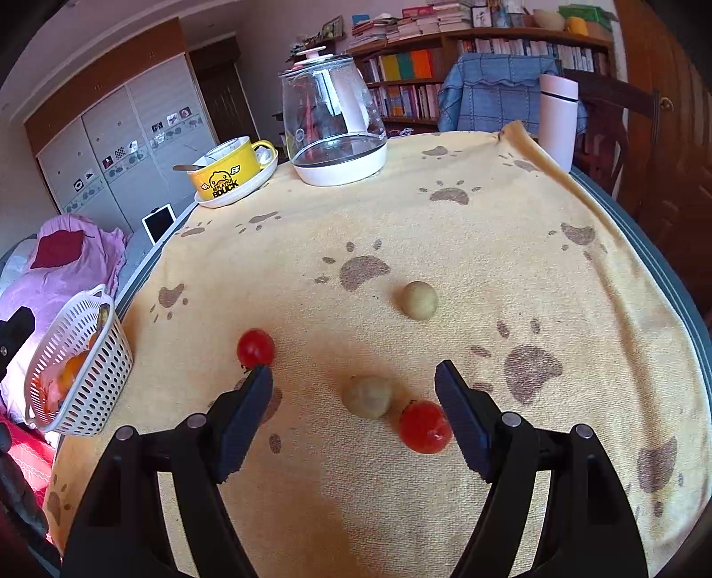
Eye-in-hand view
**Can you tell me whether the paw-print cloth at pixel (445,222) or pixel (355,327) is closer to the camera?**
pixel (355,327)

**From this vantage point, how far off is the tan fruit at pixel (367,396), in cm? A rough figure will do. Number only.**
14

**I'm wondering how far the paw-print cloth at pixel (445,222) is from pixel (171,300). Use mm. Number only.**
322

